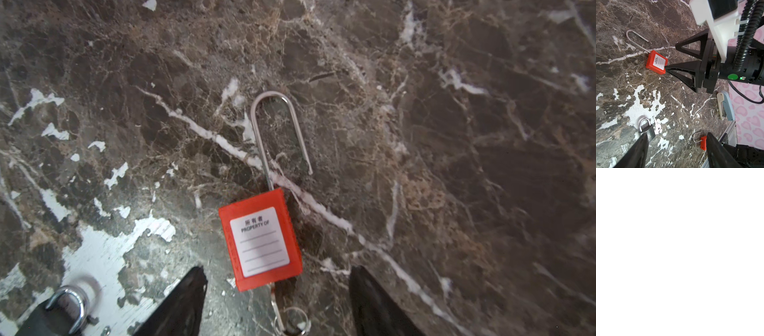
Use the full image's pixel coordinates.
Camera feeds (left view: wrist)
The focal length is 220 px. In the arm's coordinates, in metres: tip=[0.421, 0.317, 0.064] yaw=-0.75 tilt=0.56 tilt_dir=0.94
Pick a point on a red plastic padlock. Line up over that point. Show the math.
Red plastic padlock: pixel (260, 241)
Spot straight below the gripper: (277, 252)
Error right in the picture ≈ -0.010 m
Error up in the picture ≈ 0.005 m
Picture right, in the arm's axes = (cos(yaw), sin(yaw)) = (cos(-0.75), sin(-0.75)) = (0.732, -0.682)
Picture up, in the arm's axes = (-sin(yaw), cos(yaw)) = (0.682, 0.732)
Move = error right * picture right + error up * picture up = -0.010 * (0.732, -0.682) + 0.005 * (0.682, 0.732) = (-0.004, 0.010) m
Goal = tip + move = (0.421, 0.317) + (-0.004, 0.010) = (0.417, 0.327) m
Length of the move = sqrt((-0.004)^2 + 0.010^2) = 0.011 m
Already lined up (within 0.02 m)? 0.011 < 0.02, so yes
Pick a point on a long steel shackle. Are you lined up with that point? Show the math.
Long steel shackle: pixel (271, 93)
Spot straight below the gripper: (277, 252)
Error right in the picture ≈ -0.005 m
Error up in the picture ≈ 0.090 m
Picture right, in the arm's axes = (cos(yaw), sin(yaw)) = (cos(-0.75), sin(-0.75)) = (0.732, -0.682)
Picture up, in the arm's axes = (-sin(yaw), cos(yaw)) = (0.682, 0.732)
Move = error right * picture right + error up * picture up = -0.005 * (0.732, -0.682) + 0.090 * (0.682, 0.732) = (0.058, 0.069) m
Goal = tip + move = (0.421, 0.317) + (0.058, 0.069) = (0.479, 0.386) m
Length of the move = sqrt(0.058^2 + 0.069^2) = 0.090 m
Lined up (within 0.02 m)? 0.090 >= 0.02, so no
